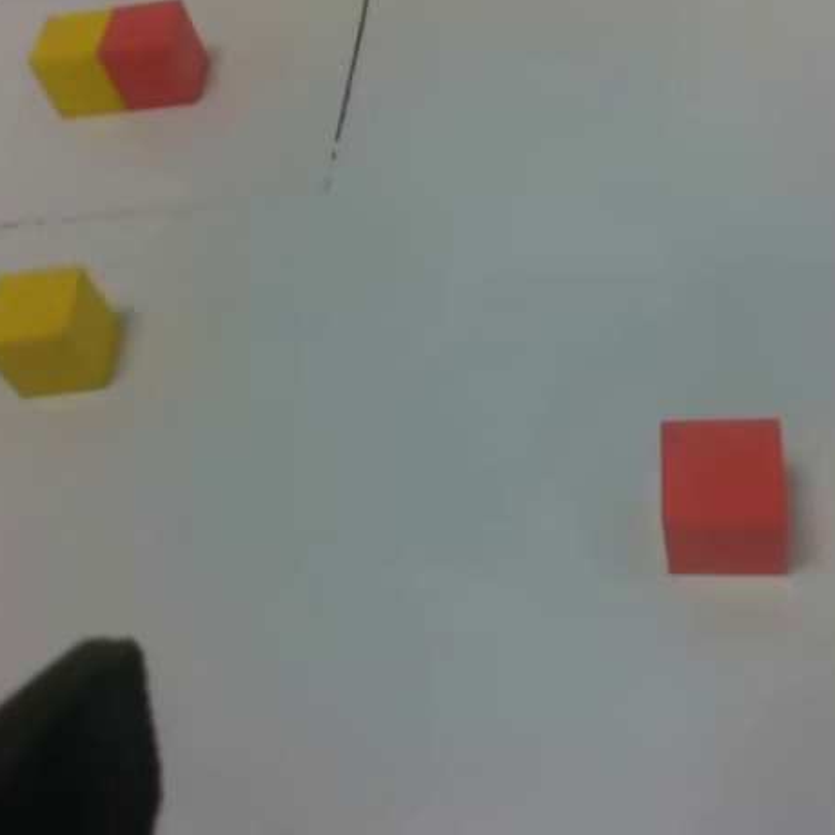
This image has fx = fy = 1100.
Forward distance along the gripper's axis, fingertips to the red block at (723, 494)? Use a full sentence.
Ignoring sideways offset, the red block at (723, 494) is ahead of the fingertips along the gripper's pointing direction by 221 mm.
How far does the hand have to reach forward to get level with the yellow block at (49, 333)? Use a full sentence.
The fingertips would draw level with the yellow block at (49, 333) after a forward move of 340 mm.
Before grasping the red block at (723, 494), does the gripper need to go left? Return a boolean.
false
